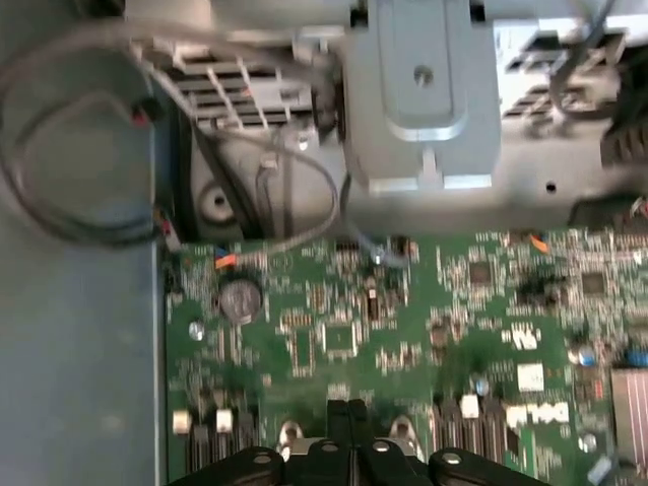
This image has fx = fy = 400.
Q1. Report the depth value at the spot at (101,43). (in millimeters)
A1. Close to 110 millimeters.

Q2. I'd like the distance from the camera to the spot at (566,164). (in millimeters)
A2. Its depth is about 226 millimeters.

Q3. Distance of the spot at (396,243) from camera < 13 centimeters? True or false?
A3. False.

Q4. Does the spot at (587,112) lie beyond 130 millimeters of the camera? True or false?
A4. True.

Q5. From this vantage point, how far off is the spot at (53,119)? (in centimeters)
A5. Roughly 11.2 centimeters from the viewpoint.

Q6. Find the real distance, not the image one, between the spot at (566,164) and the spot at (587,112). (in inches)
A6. Estimated: 2.0 inches.

